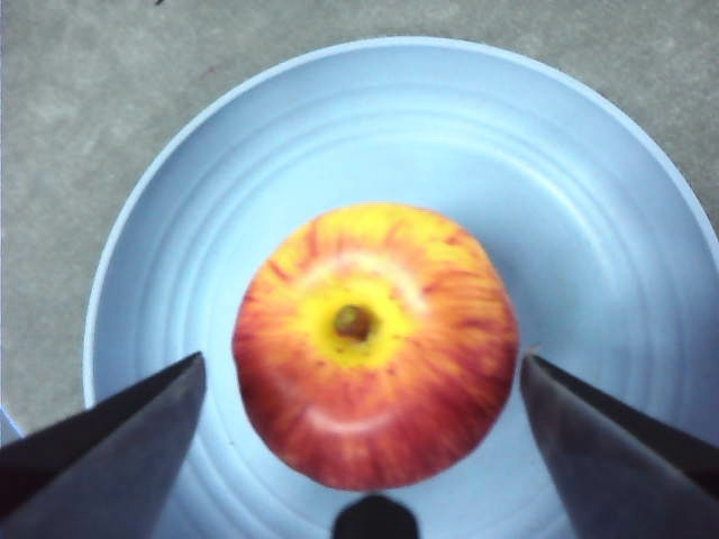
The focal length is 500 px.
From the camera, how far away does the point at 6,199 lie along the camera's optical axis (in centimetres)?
20.2

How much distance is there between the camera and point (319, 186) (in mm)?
192

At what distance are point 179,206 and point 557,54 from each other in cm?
15.3

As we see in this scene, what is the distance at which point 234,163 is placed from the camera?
0.187m

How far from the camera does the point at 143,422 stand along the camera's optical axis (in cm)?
9.7

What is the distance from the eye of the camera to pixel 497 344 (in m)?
0.110

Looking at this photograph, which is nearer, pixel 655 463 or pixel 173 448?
pixel 655 463

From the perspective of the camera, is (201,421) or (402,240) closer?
(402,240)

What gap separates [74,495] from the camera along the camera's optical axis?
0.078 meters

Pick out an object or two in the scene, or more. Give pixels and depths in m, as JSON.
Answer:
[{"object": "plate", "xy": [585, 191], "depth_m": 0.176}, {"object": "apple", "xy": [376, 343], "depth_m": 0.109}]

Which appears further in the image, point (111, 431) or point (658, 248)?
point (658, 248)

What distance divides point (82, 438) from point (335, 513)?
0.103 m

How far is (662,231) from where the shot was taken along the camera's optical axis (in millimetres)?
163

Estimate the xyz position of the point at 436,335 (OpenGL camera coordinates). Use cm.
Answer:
(1.5, -1.4, -10.8)

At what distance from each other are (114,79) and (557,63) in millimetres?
177

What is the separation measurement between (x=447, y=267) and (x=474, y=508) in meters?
0.094

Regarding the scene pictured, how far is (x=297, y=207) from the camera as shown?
0.191 m

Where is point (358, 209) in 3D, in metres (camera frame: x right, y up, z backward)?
(-0.002, 0.014, -0.118)
